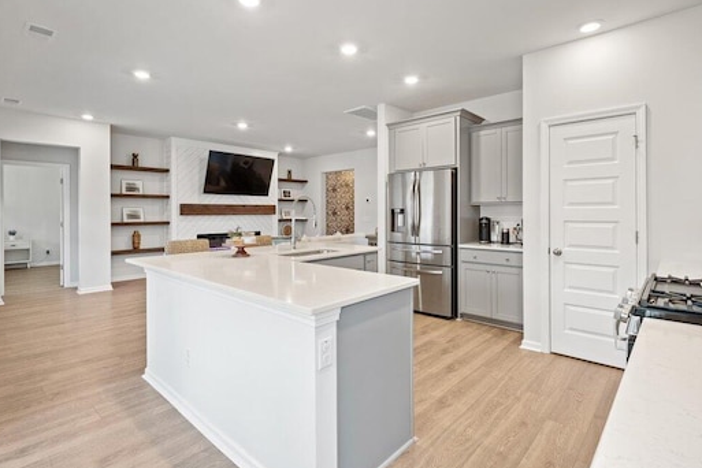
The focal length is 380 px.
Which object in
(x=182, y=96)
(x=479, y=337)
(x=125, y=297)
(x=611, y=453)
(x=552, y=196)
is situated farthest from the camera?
(x=125, y=297)

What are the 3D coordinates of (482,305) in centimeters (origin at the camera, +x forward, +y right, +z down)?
(422, 145, 78)

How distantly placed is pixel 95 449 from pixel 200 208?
567cm

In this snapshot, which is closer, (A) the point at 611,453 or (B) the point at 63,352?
(A) the point at 611,453

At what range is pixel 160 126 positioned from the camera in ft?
20.3

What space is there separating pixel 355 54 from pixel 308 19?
2.35 feet

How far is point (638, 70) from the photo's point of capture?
2.79 metres

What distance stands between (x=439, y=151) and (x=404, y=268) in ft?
4.97

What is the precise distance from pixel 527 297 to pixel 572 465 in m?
1.73

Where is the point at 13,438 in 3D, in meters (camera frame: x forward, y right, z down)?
(2.23, -1.90, 1.14)

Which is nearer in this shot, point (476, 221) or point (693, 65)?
point (693, 65)

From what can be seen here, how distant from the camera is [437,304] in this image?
14.8 feet

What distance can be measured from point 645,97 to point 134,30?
3.97m

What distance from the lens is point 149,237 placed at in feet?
23.7

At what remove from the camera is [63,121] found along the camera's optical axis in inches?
221

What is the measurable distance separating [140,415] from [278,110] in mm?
4064

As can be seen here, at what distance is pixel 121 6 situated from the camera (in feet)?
8.41

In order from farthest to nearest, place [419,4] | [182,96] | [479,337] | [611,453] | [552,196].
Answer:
[182,96] > [479,337] > [552,196] > [419,4] > [611,453]

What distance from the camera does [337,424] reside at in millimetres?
1668

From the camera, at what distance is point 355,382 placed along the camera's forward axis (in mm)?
1767

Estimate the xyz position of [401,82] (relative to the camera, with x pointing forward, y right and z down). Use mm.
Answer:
(4143, 568, -1701)

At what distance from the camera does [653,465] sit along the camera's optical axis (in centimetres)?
58
